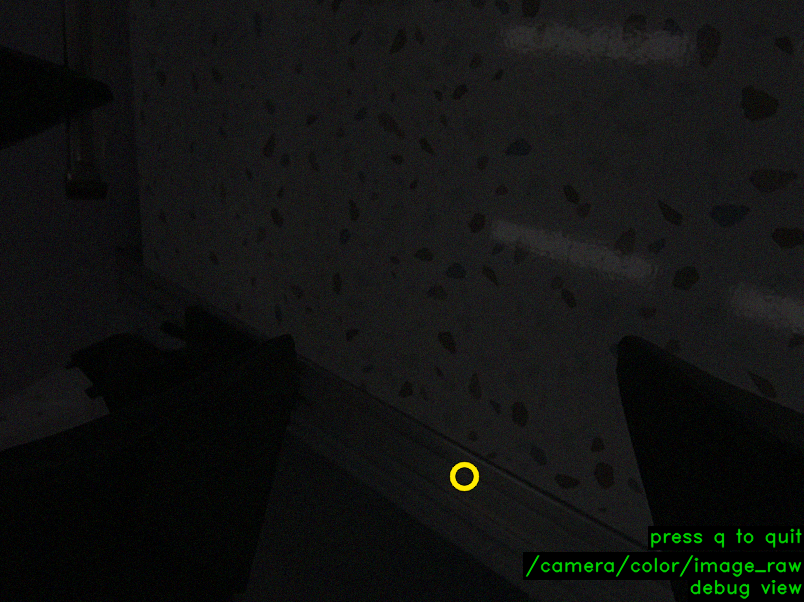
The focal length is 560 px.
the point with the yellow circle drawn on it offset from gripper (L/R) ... 0.4 cm to the right
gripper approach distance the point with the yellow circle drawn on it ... 8.2 cm
